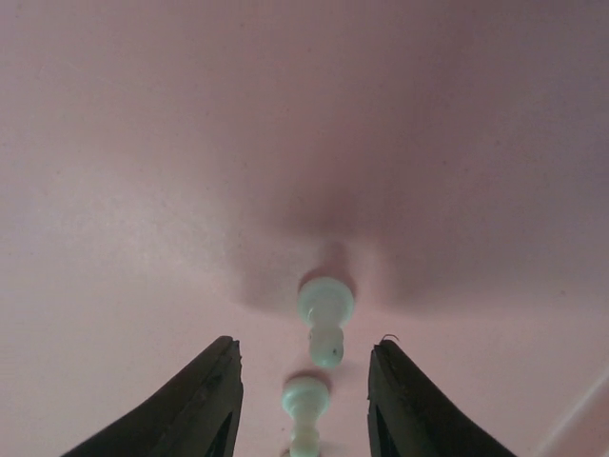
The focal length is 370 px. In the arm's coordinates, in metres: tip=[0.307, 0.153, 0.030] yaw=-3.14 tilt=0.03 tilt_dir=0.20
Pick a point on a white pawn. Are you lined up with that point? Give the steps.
White pawn: at (326, 304)
Spot straight below the gripper: (310, 320)
Offset right in the image ≈ 0.004 m
Offset up in the image ≈ 0.010 m
Image right, in the arm's axes = (cos(yaw), sin(yaw)) = (cos(-3.14), sin(-3.14)) = (-1.000, -0.002)
Image up, in the arm's axes = (-sin(yaw), cos(yaw)) = (0.002, -1.000)
Move = offset right × image right + offset up × image up = 0.004 × (-1.000, -0.002) + 0.010 × (0.002, -1.000) = (-0.004, -0.010) m
Goal = tip + move = (0.307, 0.153) + (-0.004, -0.010) = (0.303, 0.143) m
Length of the move = √((-0.004)² + (-0.010)²) = 0.011 m
Lined up (within 0.02 m)? 0.011 < 0.02, so yes
